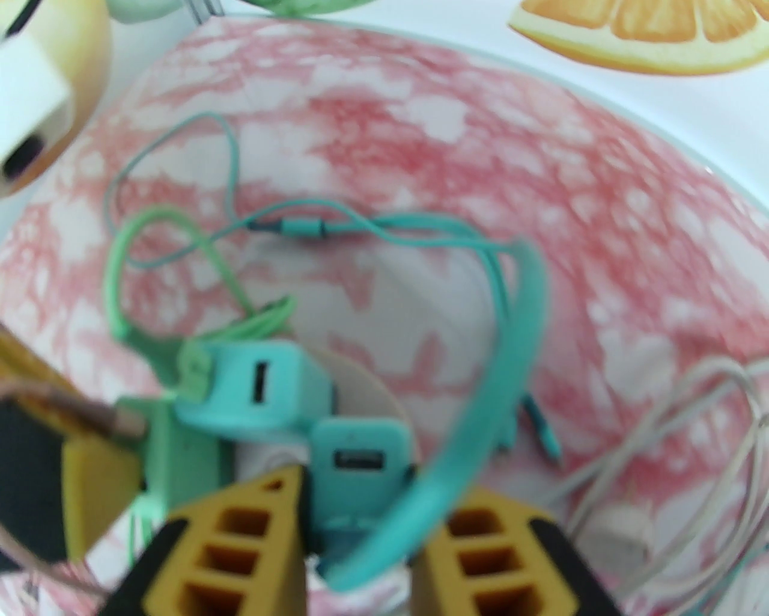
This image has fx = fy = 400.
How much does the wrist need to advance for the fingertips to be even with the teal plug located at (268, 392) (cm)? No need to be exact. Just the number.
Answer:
2
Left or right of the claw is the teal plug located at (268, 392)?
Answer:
left
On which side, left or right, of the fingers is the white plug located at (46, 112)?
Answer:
left
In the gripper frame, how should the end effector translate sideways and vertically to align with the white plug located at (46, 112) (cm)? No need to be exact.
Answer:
left by 9, then up by 9
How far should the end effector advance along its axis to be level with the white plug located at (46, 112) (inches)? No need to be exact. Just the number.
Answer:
1
